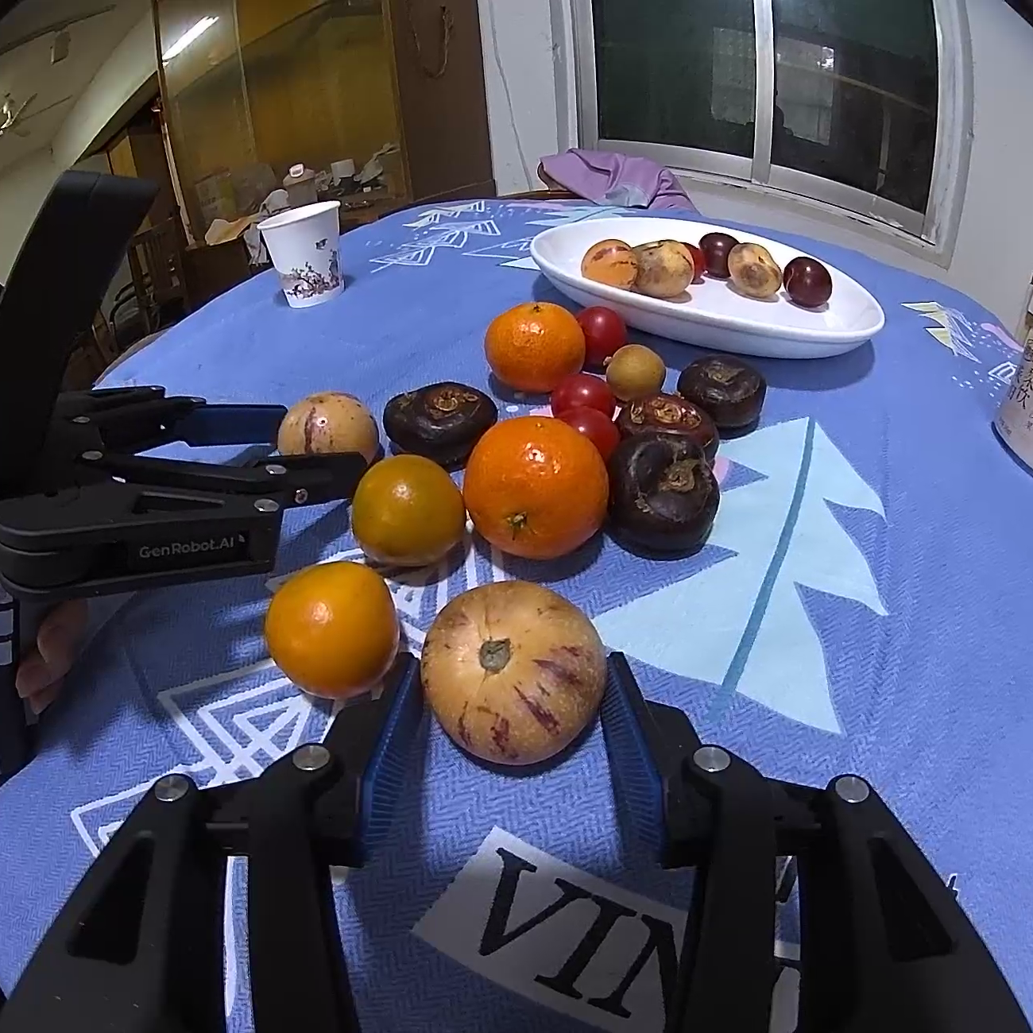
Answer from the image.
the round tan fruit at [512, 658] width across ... 45 millimetres
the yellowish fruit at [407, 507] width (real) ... 36 millimetres
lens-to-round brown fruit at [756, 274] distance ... 279 millimetres
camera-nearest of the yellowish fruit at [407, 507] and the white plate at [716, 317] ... The yellowish fruit
